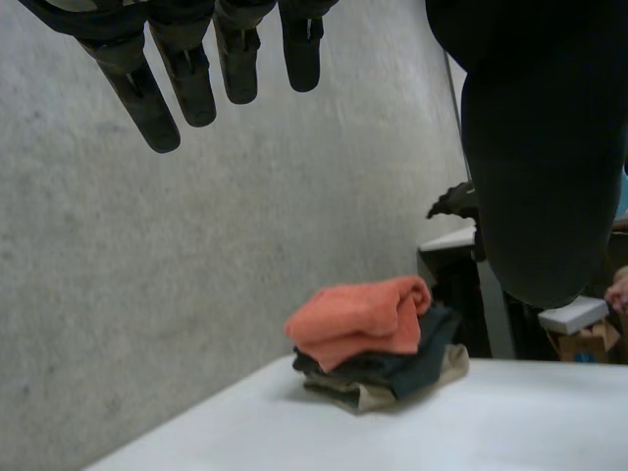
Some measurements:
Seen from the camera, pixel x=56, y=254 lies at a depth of 62.0cm.
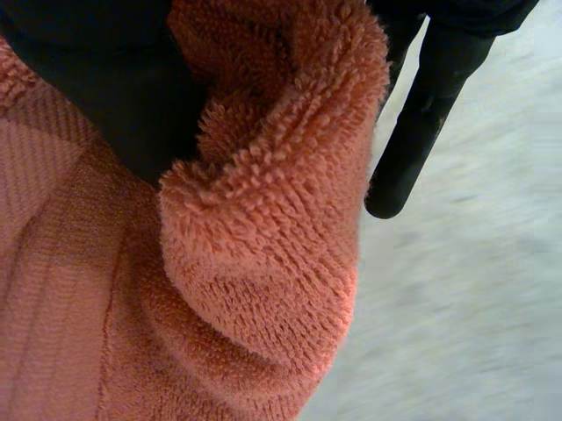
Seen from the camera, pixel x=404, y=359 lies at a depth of 49.2cm.
